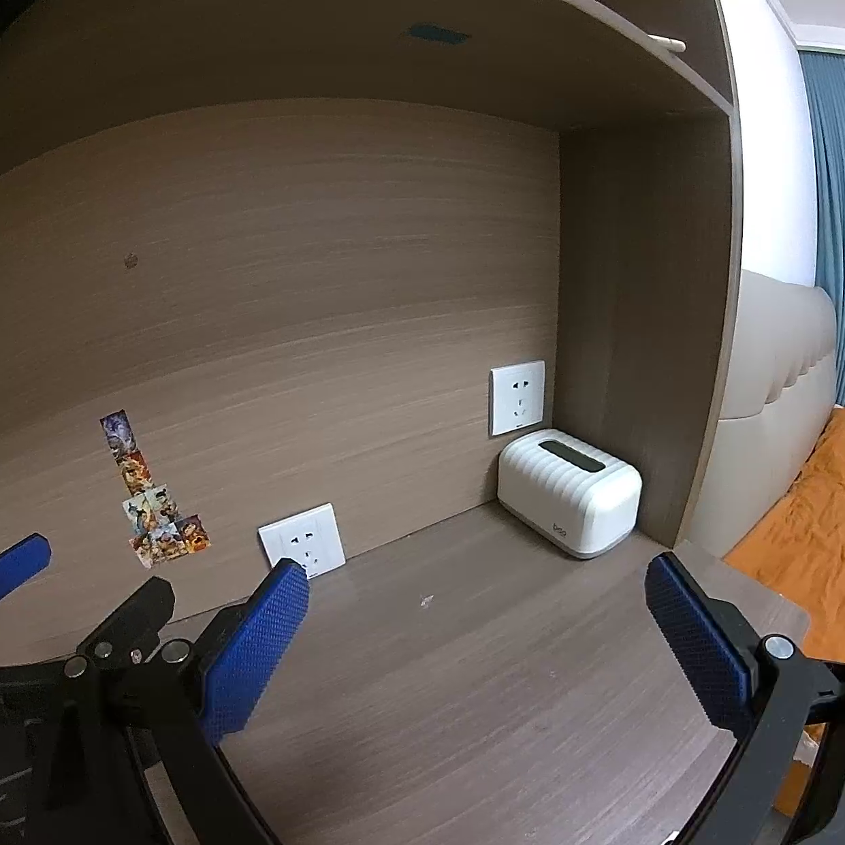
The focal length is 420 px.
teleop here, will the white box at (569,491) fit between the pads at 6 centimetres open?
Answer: Nope.
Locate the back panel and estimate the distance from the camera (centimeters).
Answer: (314,272), 33 centimetres
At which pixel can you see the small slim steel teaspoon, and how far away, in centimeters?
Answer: I can't see the small slim steel teaspoon here.
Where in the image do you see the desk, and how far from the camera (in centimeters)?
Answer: (477,735), 28 centimetres
